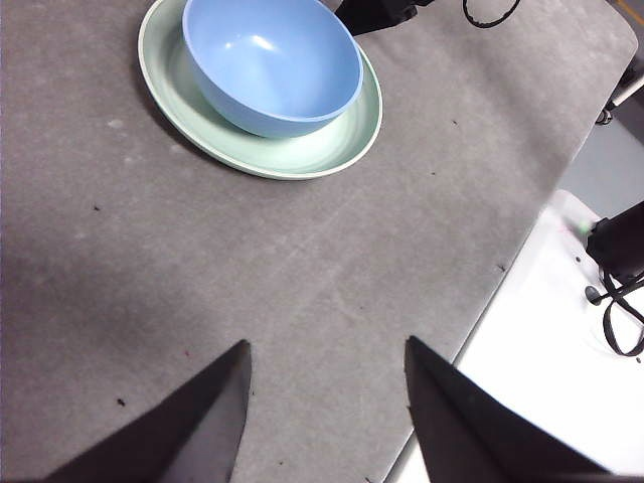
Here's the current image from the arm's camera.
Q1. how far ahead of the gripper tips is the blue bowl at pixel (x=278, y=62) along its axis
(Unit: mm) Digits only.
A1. 326

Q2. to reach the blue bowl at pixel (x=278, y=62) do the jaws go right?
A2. no

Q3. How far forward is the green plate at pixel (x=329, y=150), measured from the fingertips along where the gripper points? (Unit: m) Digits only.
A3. 0.284

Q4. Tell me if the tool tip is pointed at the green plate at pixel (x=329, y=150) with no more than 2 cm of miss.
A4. yes

